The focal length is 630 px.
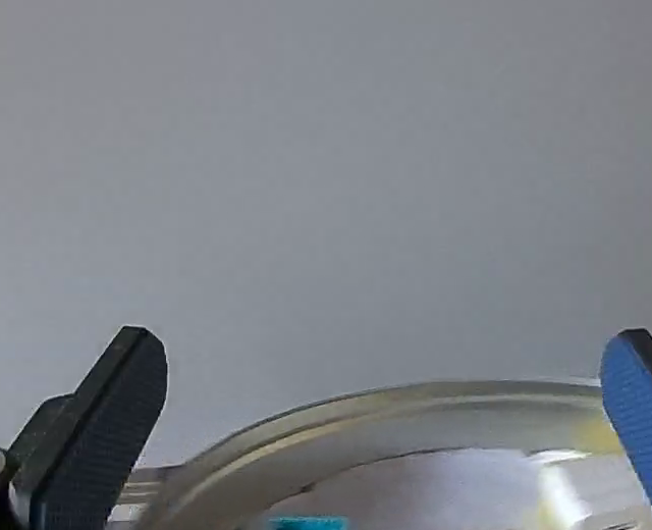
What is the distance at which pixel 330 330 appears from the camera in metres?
0.405

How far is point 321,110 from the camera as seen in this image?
0.379m

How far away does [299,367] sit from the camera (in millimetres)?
405

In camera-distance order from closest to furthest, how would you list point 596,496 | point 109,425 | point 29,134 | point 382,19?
point 109,425 → point 596,496 → point 29,134 → point 382,19

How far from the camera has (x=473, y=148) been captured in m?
0.404

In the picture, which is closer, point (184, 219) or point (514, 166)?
point (184, 219)

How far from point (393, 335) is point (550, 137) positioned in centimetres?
17.6

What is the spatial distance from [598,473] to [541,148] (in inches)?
9.83

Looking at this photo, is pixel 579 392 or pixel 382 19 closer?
pixel 579 392

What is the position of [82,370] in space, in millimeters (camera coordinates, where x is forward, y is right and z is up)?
(378, -156, -71)

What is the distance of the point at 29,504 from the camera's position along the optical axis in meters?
0.070

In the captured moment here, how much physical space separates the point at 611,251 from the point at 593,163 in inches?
2.75

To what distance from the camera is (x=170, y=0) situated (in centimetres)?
34.9

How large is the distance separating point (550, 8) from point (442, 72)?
0.100 m

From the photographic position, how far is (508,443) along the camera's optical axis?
0.341 metres

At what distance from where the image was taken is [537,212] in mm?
422

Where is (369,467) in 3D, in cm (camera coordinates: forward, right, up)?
(34.2, 2.3, -11.5)

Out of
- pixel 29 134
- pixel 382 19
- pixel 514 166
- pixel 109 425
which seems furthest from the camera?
pixel 514 166

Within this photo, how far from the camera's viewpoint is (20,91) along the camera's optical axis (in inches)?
13.44

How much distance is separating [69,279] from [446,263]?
9.60 inches

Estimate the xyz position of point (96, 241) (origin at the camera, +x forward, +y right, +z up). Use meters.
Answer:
(0.366, -0.141, 0.011)

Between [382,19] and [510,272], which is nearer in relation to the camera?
[382,19]

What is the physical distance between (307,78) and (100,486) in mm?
324
